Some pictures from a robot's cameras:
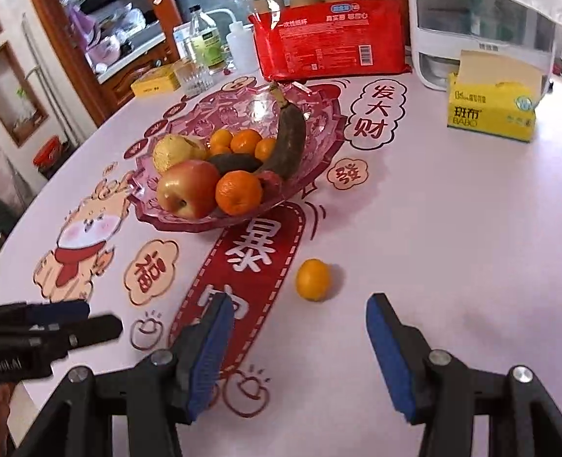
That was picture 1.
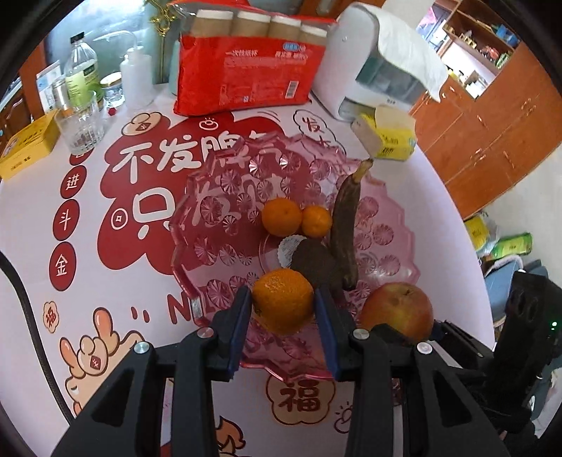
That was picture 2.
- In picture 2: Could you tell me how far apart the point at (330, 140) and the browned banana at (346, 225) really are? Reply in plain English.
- Straight line: 22.6 cm.
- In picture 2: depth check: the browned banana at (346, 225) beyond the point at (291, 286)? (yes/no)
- Yes
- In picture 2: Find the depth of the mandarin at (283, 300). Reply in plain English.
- Its depth is about 11.4 cm.
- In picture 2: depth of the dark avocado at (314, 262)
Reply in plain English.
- The camera is 20.9 cm from the dark avocado at (314, 262).
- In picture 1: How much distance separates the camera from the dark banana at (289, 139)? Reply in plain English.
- Around 33.4 cm.
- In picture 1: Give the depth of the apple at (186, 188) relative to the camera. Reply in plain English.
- Close to 27.5 cm.
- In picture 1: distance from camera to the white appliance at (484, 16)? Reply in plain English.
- I'd estimate 28.2 cm.
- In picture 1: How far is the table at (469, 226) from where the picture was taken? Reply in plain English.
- About 26.5 cm from the camera.
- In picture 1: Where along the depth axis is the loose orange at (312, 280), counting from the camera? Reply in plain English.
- I'd estimate 24.8 cm.
